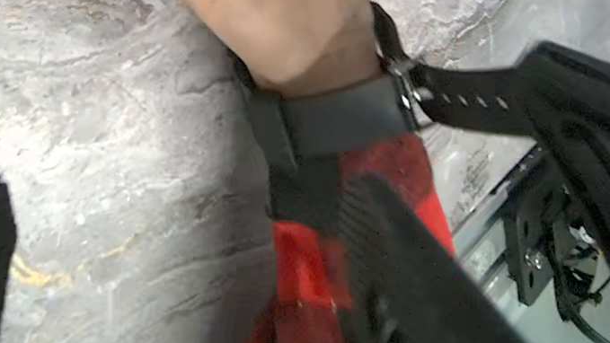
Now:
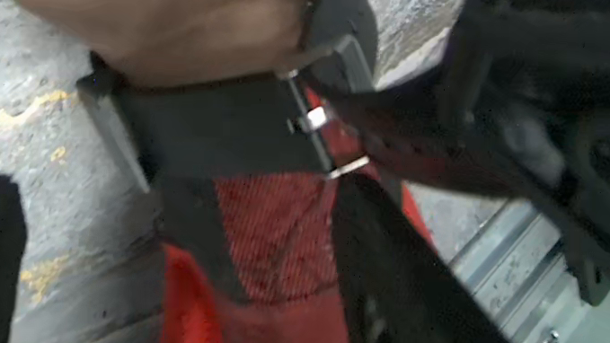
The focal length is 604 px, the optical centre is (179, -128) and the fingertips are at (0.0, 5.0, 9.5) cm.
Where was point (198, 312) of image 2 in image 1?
[303, 264]
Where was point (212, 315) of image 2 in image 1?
[313, 266]
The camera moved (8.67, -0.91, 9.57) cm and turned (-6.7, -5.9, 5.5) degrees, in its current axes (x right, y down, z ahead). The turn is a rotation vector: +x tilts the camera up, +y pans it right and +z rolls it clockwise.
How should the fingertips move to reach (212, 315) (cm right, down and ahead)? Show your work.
Same point in image 1: (313, 266)
Lens distortion: small
Corrected for the turn = (313, 266) rotated by (6.7, 5.9, -5.5) degrees = (402, 166)
Disparity in x = 402 - 212 = 190 px
Pixels from centre = 402 - 179 = 223 px
Depth = (focal length * move right - pixels from centre * move ahead) / disparity = (604 * 8.67 - 223 * 9.57) / 190 = (5236.68 - 2134.11) / 190 = 3102.57 / 190 = 16.3 cm
Right of the camera: about 0.9 cm
Down from the camera: about 11.2 cm
From the fingertips = (right, down, depth) - fingertips = (0.9, 11.2, 16.3) - (0.0, 5.0, 9.5) = (0.9, 6.2, 6.8) cm
If I closed now, would that point be between the fingertips? no
